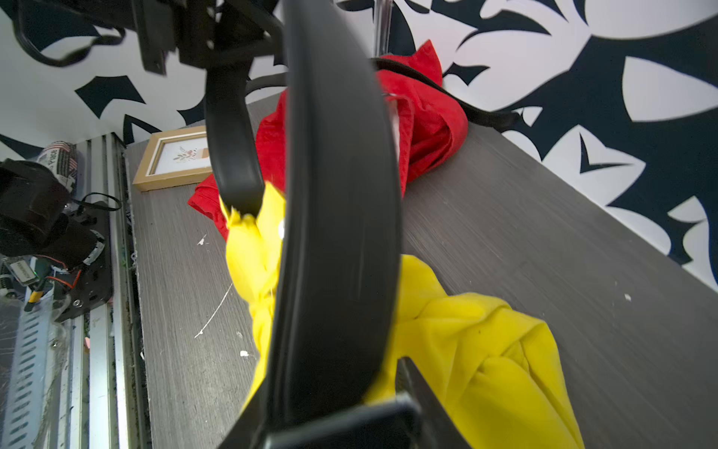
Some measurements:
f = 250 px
Input: The roll at (58,156) vs the surface at (480,289), which is nearer the lens?
A) the surface at (480,289) B) the roll at (58,156)
Output: A)
Input: The surface at (168,37) vs the surface at (73,394), which is nearer the lens?
A) the surface at (73,394) B) the surface at (168,37)
Output: B)
Input: The surface at (225,40) vs the surface at (359,24), which is nearer the lens?
A) the surface at (359,24) B) the surface at (225,40)
Output: B)
Input: Is the surface at (433,172) nearer than 20 centimetres to the camera or not?
A) Yes B) No
Output: B)
